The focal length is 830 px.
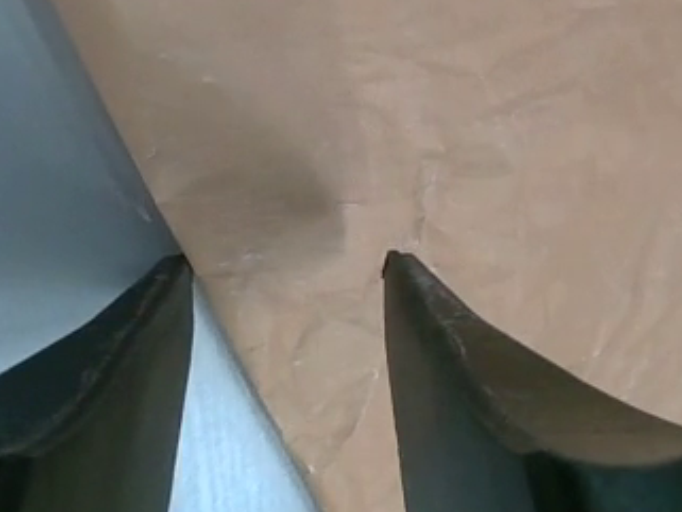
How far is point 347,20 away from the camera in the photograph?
0.139 m

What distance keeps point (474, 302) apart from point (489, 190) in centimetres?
3.0

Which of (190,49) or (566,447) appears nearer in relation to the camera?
(566,447)

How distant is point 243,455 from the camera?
0.591 ft

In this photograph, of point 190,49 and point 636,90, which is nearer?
point 190,49

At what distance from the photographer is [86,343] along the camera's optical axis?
101 mm

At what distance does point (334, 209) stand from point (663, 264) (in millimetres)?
128

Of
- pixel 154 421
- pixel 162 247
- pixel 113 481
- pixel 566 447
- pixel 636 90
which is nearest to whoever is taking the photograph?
pixel 566 447

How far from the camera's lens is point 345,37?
0.461ft

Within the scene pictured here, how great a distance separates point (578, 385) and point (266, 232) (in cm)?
7.4

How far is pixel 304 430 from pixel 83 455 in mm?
110

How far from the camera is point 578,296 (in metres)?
0.223

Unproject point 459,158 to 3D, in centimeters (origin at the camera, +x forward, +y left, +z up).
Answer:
(17.1, -2.4, 2.0)

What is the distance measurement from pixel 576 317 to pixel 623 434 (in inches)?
6.27

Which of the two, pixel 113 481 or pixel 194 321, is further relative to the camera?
pixel 194 321

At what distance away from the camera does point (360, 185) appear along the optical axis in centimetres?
15.8

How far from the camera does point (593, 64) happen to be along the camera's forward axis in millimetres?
183

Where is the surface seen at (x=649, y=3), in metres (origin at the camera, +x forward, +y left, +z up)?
(0.186, -0.069, 0.057)

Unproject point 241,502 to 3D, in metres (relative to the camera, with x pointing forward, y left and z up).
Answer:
(0.188, 0.022, -0.054)

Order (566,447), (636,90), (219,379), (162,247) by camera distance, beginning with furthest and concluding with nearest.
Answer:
(636,90) > (219,379) > (162,247) > (566,447)

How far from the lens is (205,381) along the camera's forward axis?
0.532 ft

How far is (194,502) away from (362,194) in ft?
0.247

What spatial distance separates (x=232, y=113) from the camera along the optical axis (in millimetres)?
136
